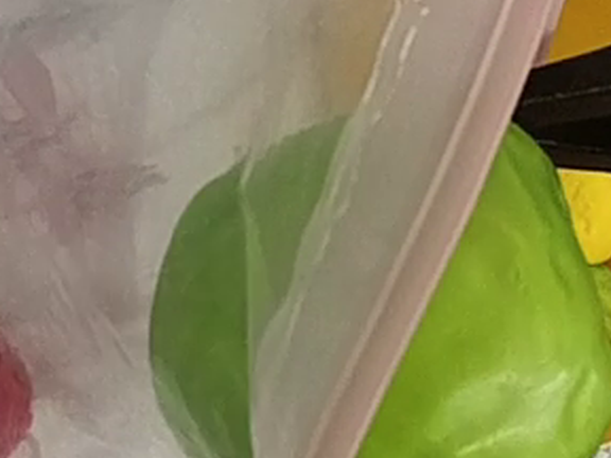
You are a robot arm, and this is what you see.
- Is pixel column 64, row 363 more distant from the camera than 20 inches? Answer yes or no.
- No.
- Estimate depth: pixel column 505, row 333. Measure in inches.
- 3.6 inches.
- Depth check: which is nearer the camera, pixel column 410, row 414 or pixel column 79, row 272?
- Pixel column 410, row 414.
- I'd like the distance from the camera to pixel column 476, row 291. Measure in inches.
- 3.7 inches.
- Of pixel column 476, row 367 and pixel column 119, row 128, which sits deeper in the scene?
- Pixel column 119, row 128.
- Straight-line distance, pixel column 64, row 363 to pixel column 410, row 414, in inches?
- 9.9 inches.
